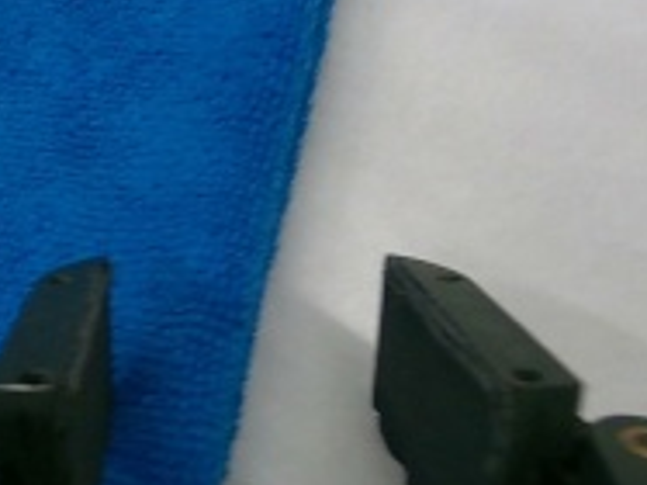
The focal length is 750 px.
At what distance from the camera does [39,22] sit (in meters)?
0.143

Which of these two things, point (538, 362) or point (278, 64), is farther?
point (278, 64)

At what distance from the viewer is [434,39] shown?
154 millimetres

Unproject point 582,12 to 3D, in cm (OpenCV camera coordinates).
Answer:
(4.8, -4.4, 15.5)

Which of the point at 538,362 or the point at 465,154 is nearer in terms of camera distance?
the point at 538,362

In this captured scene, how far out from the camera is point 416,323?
8.7 cm

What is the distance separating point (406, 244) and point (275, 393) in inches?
1.36

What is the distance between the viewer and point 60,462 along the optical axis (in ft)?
0.218

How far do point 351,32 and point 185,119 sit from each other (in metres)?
0.046

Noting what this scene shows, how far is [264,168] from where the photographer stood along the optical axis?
123mm

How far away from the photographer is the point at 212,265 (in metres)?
0.106

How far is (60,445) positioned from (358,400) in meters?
0.064

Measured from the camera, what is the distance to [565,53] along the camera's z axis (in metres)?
0.151

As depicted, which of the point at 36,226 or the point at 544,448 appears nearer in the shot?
the point at 544,448

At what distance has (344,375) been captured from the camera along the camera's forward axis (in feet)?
0.406

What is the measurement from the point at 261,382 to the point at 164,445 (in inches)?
1.23

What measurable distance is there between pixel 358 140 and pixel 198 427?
69 mm

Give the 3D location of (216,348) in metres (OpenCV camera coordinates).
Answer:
(-0.014, 0.014, 0.099)

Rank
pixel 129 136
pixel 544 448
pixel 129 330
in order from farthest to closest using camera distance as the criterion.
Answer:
pixel 129 136
pixel 129 330
pixel 544 448

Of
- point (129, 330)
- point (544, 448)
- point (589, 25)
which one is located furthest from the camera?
point (589, 25)

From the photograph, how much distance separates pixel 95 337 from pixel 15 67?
0.259 feet

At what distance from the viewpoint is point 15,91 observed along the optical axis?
13.4 cm

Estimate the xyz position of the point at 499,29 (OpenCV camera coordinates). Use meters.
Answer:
(0.033, -0.041, 0.154)
